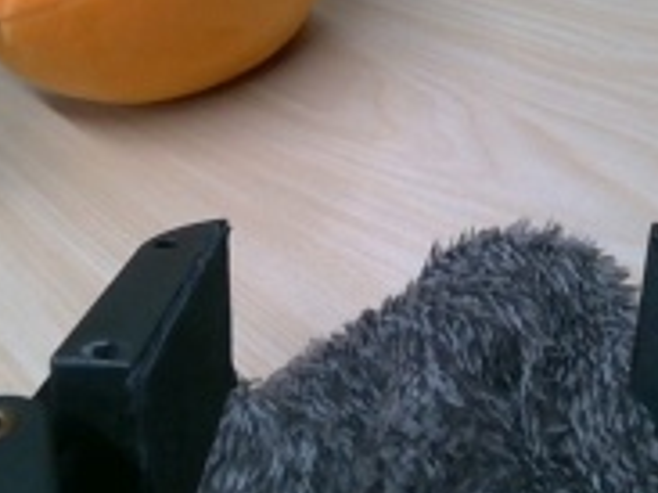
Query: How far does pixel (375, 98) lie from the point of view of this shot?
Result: 0.260 m
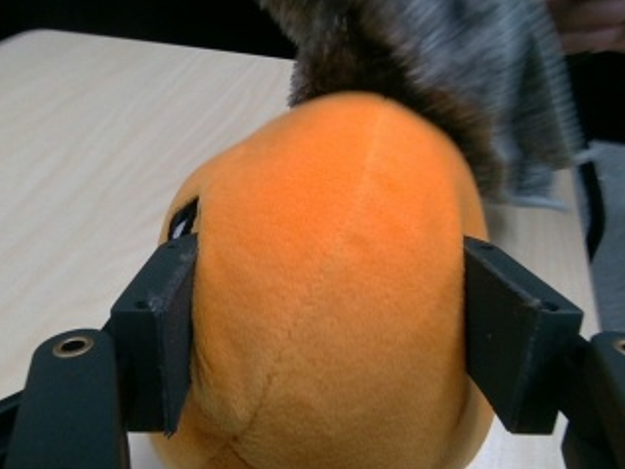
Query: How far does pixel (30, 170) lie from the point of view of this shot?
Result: 0.295 m
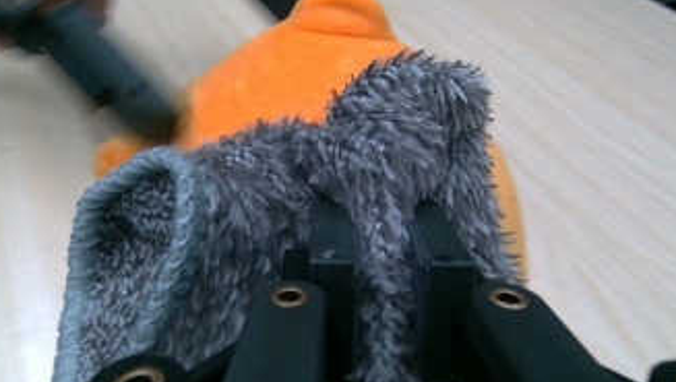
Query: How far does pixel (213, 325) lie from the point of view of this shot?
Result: 0.090 m
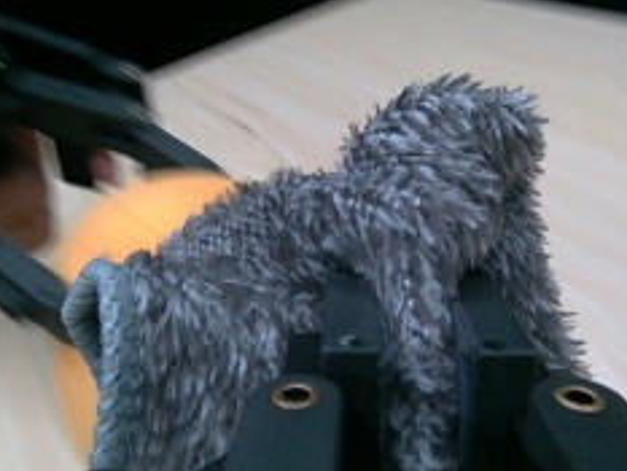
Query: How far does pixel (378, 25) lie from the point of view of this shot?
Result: 0.617 m
